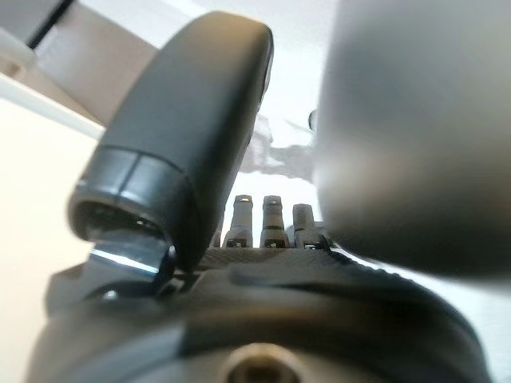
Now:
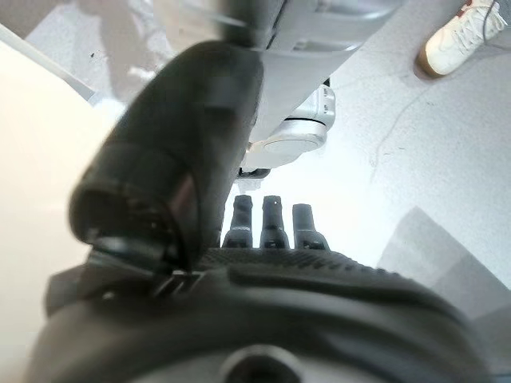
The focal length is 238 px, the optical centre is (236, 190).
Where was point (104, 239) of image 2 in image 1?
on the gripper
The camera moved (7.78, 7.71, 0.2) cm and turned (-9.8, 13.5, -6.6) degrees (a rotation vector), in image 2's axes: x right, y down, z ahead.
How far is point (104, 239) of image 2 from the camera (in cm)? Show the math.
In image 1: it moves with the camera, so can't triangulate
Depth by eye ~ 5.9 cm
